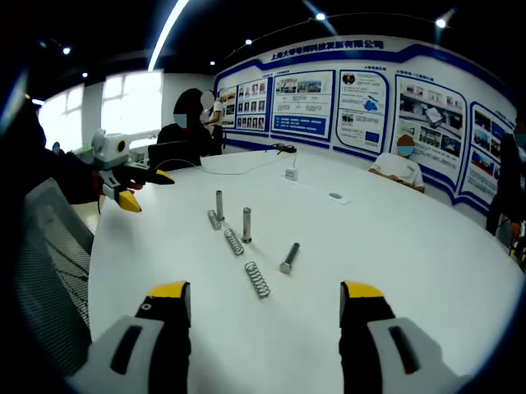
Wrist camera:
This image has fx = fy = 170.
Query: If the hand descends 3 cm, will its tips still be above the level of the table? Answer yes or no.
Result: yes
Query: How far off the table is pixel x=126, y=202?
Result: 7.2 cm
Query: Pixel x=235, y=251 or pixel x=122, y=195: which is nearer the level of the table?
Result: pixel x=235, y=251
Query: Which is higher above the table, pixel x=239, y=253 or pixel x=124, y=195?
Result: pixel x=124, y=195
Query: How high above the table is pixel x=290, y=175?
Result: 2.0 cm
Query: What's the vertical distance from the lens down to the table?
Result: 17.8 cm
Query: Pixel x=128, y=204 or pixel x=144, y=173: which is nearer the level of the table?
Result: pixel x=128, y=204
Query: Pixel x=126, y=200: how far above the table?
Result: 7.6 cm
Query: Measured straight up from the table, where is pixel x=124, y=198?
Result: 7.8 cm
